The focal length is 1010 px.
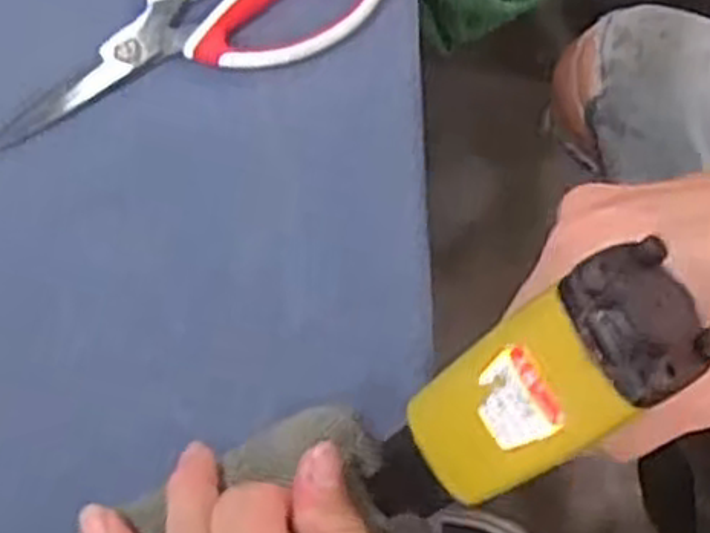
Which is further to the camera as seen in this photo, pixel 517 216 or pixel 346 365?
pixel 517 216

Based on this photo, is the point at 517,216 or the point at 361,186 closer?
the point at 361,186

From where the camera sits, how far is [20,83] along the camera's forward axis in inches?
18.18

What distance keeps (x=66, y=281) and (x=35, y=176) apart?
50 millimetres

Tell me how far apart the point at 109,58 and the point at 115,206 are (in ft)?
0.23

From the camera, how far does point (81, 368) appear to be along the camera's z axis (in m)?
0.41

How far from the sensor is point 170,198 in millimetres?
438

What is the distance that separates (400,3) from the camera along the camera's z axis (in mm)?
457

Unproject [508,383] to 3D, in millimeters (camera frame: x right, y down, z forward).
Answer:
(44, 33, 284)

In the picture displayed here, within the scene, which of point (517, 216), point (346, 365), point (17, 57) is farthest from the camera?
point (517, 216)

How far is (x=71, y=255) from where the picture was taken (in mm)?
432

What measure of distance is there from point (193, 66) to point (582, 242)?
21.1 centimetres

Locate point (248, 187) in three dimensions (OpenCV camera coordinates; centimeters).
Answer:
(-4.4, -3.3, 43.7)

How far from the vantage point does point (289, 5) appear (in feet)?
1.50

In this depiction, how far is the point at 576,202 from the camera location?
0.34 m

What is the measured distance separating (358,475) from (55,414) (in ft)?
0.41

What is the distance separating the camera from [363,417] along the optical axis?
1.269 ft

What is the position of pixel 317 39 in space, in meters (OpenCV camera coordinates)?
(-0.016, -0.100, 0.453)

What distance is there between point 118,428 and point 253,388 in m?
0.05

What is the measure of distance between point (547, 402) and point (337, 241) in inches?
6.63

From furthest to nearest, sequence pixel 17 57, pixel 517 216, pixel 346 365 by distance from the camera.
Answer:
pixel 517 216, pixel 17 57, pixel 346 365

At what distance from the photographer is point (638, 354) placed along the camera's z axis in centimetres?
25.8
